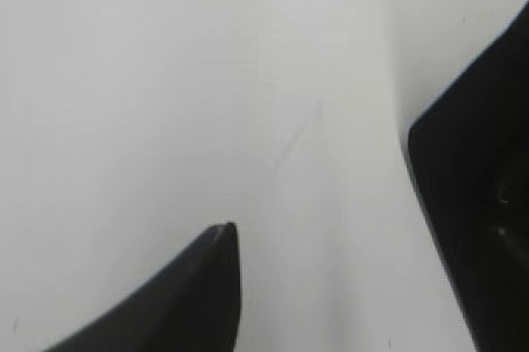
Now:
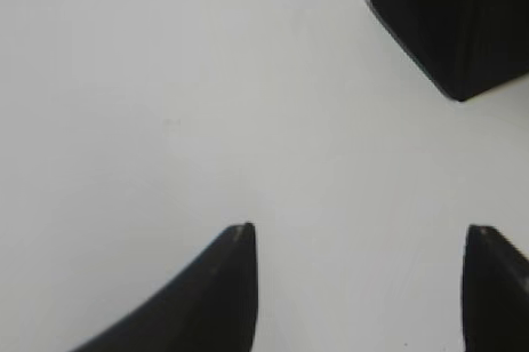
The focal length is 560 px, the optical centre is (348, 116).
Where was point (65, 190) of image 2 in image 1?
out of view
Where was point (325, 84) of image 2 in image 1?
[278, 309]
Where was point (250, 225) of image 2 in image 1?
on the gripper
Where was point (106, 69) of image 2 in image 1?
out of view
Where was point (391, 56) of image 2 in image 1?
[410, 270]
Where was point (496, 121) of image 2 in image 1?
out of view
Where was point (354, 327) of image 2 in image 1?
out of view
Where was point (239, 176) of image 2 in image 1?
out of view
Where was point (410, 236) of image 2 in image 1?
out of view
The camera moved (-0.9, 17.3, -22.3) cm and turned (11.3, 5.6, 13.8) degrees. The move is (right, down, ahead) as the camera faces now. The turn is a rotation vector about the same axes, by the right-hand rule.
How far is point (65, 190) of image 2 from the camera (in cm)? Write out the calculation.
In image 1: out of view, so can't triangulate
Depth by eye ≈ 38.7 cm
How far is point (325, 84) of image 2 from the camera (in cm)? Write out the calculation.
In image 1: (278, 309)
Lens distortion: small
Without the rotation = (278, 309) rotated by (-11.3, -5.6, -13.8) degrees = (280, 466)
Disparity in y = 466 - 84 = 382 px
Pixels from centre = 466 - 116 = 350 px
Depth = (focal length × move down - pixels from centre × move ahead) / disparity = (560 × 17.3 - 350 × (-22.3)) / 382 = (9688 - (-7805)) / 382 = 17493 / 382 = 45.8 cm
